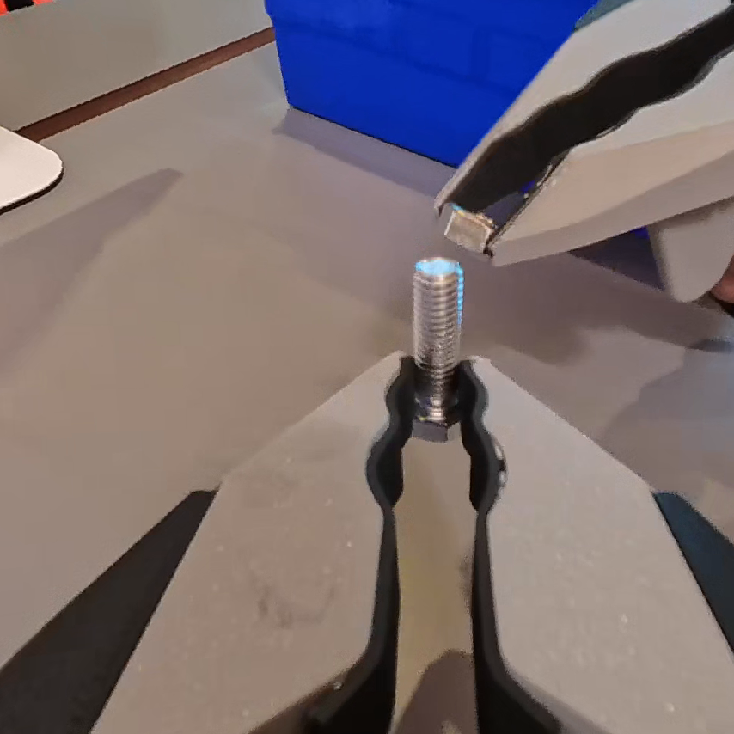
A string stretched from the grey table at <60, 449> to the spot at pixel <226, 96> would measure 0.287 m.
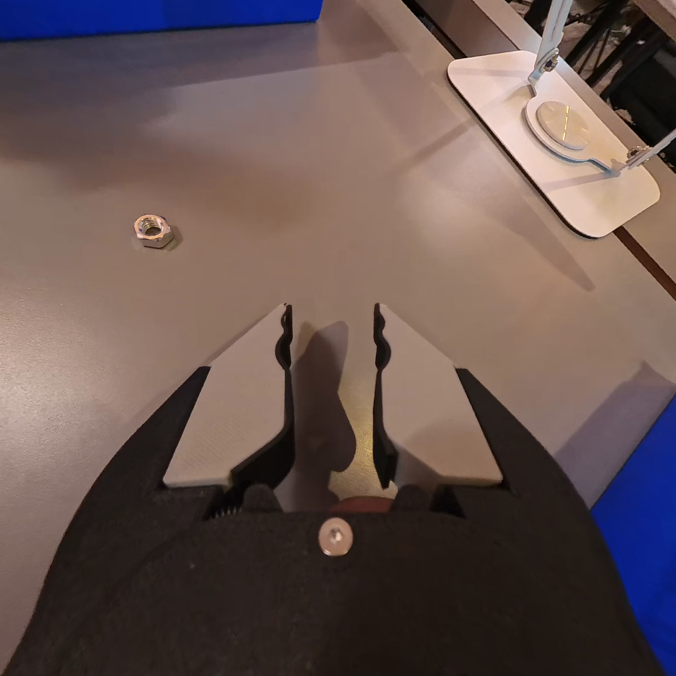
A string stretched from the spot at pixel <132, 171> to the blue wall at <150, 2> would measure 0.128 m.
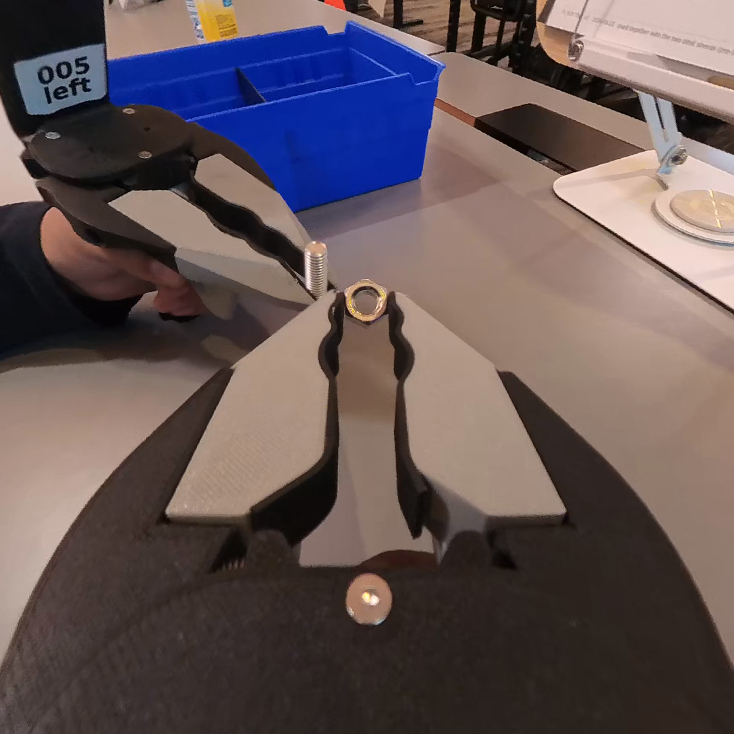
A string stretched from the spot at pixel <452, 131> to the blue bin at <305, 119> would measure 0.250 m.
